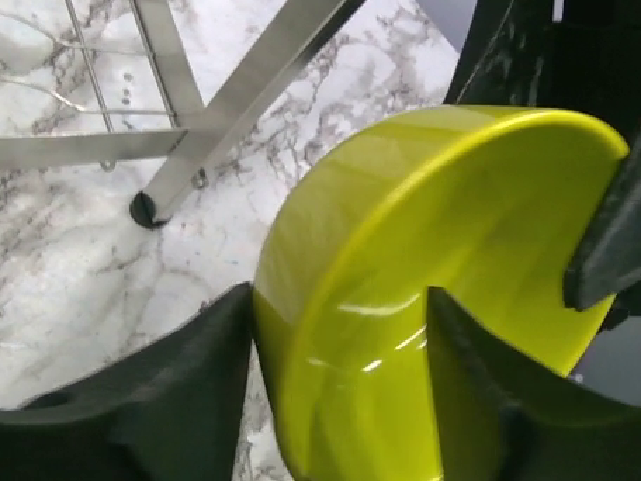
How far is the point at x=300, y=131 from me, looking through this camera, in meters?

About 0.427 m

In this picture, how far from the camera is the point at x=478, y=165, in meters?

About 0.139 m

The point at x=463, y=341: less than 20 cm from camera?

Yes

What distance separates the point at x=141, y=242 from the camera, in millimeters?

About 320 mm

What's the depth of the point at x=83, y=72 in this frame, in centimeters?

About 33.8 cm

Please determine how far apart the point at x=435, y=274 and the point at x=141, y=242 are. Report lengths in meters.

About 0.202 m

